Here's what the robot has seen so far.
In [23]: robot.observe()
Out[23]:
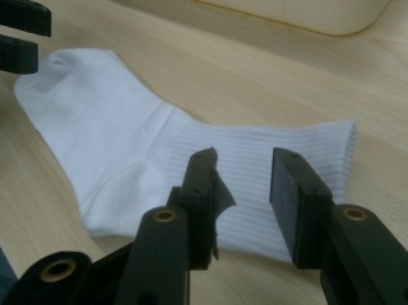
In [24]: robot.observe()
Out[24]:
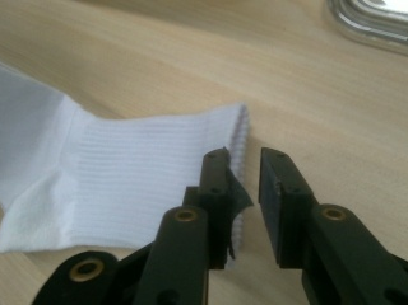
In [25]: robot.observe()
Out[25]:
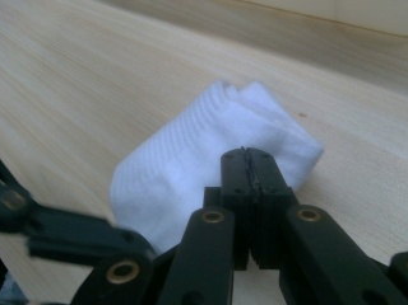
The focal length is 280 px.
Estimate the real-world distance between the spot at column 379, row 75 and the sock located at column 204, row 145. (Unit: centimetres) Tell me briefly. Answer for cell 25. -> Close to 10.7 cm.
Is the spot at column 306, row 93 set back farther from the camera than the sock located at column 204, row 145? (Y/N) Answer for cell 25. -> Y
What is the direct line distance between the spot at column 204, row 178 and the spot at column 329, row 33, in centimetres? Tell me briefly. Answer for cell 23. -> 16.5 cm or so.
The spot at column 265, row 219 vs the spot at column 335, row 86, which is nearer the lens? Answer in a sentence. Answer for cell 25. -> The spot at column 265, row 219 is nearer.
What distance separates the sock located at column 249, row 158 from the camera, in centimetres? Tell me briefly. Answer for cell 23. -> 15.1 cm from the camera.
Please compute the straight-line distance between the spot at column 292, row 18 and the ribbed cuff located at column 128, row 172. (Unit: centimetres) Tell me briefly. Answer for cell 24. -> ~12.8 cm
